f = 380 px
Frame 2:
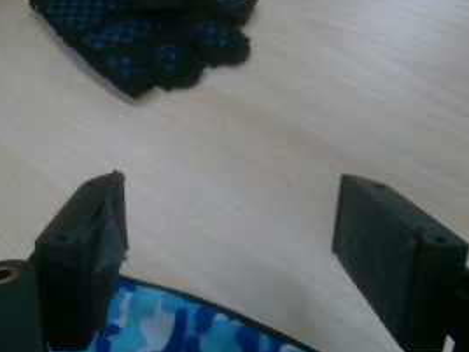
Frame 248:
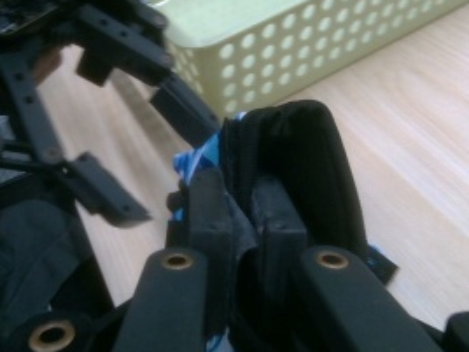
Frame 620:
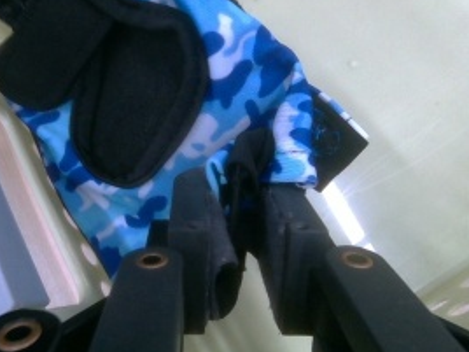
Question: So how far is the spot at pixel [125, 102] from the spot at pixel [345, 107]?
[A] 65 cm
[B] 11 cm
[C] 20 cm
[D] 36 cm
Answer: [B] 11 cm

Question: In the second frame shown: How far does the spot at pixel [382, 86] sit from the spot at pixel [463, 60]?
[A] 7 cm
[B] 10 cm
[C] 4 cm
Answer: [A] 7 cm

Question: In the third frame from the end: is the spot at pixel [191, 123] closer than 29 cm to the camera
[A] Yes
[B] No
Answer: [A] Yes

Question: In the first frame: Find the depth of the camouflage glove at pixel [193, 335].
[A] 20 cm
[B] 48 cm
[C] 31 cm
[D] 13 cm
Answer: [D] 13 cm

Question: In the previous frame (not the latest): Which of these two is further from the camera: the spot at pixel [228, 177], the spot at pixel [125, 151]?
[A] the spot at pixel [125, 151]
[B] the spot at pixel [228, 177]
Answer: [A] the spot at pixel [125, 151]

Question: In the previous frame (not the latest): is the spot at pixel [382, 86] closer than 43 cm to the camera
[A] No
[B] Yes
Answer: [B] Yes

